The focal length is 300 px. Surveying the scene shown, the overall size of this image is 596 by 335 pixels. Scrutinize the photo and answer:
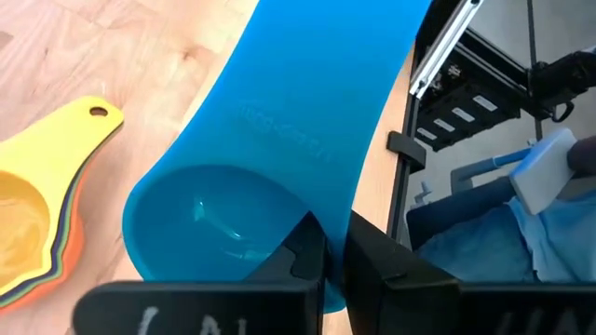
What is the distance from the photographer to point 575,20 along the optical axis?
9.763ft

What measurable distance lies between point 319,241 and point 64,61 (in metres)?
0.282

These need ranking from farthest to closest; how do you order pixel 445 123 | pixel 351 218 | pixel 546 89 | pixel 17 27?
pixel 445 123, pixel 546 89, pixel 17 27, pixel 351 218

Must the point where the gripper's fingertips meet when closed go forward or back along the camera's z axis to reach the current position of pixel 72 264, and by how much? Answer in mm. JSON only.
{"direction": "forward", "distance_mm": 77}

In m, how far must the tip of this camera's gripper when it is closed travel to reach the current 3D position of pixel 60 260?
0.151

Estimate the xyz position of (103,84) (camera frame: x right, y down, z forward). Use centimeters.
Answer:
(-16.6, -7.3, 25.2)

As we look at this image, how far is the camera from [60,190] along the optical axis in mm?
166

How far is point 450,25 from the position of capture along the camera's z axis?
38.8 centimetres

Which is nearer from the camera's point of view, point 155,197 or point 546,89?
point 155,197

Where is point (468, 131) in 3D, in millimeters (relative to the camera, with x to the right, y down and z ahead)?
(322, -74, 573)

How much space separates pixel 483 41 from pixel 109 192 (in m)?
0.556

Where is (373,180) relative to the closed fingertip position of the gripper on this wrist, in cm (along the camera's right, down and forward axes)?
(7.2, -0.8, 22.8)

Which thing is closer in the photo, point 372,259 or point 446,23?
point 372,259

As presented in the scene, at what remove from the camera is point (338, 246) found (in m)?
0.088

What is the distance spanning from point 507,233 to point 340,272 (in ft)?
2.311

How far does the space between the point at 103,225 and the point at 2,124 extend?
102 mm

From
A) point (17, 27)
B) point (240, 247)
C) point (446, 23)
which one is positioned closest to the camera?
point (240, 247)

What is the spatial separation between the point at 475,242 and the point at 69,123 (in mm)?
699

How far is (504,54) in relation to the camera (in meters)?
0.495

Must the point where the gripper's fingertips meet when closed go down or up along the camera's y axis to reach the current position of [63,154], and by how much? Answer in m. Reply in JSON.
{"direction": "up", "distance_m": 0.028}

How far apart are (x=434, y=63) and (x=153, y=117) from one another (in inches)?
13.83

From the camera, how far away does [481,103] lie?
1.670 ft

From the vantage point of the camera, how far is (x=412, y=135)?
38.7 centimetres

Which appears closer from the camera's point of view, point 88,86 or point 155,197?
point 155,197

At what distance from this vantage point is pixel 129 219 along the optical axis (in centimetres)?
9.9

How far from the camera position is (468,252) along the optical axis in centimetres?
61.5

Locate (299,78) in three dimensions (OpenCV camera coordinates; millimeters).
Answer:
(0, -24, 80)
